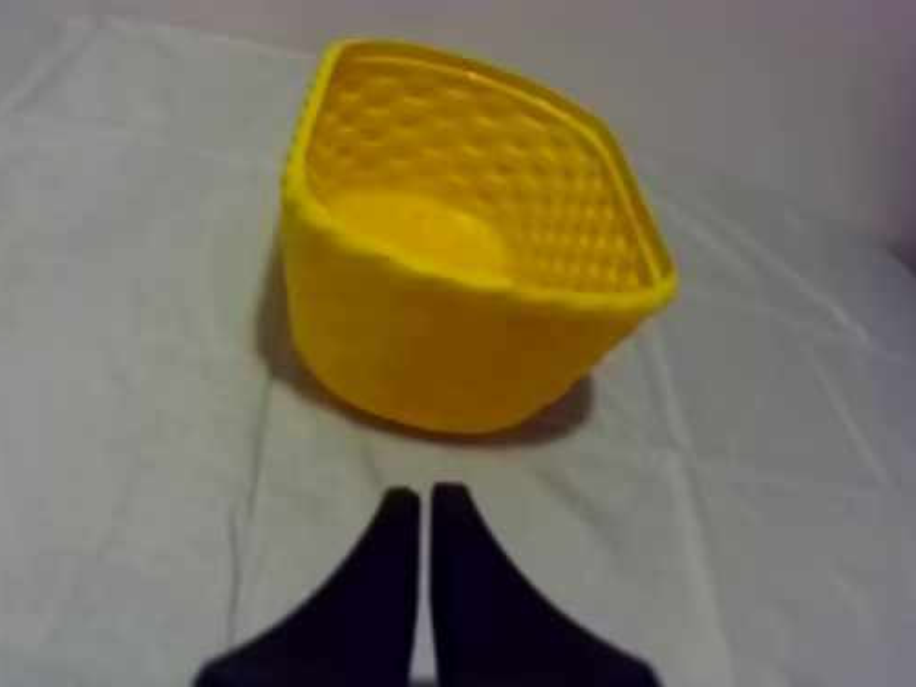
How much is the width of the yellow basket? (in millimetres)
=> 163 mm.
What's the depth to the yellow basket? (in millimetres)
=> 270 mm.
